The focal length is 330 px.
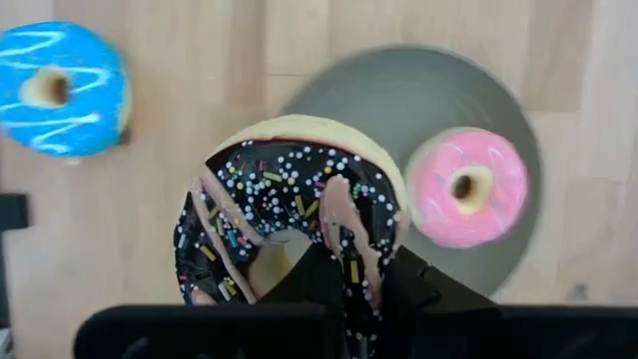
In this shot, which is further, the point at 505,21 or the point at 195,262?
the point at 505,21

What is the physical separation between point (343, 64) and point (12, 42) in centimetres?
20.2

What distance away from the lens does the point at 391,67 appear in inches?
9.09

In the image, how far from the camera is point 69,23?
199mm

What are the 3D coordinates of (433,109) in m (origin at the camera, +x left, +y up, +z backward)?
(-0.083, 0.051, -0.235)

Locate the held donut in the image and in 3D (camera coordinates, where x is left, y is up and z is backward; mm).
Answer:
(283,185), at (9, -2, -85)

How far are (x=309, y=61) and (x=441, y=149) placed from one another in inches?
4.25

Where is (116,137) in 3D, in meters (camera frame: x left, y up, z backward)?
(0.135, 0.028, -0.215)

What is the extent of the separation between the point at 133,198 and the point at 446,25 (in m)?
0.256

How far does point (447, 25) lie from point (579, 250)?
20.3cm

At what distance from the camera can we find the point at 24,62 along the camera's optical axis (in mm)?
194

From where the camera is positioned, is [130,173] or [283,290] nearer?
[283,290]

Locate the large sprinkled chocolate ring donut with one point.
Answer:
(288,216)

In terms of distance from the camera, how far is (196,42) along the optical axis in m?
0.223

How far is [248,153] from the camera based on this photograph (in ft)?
0.288

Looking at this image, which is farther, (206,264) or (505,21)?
(505,21)

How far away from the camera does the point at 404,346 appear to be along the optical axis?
0.064 m

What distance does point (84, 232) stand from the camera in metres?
0.238

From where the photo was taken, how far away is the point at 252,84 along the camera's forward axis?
0.229 metres
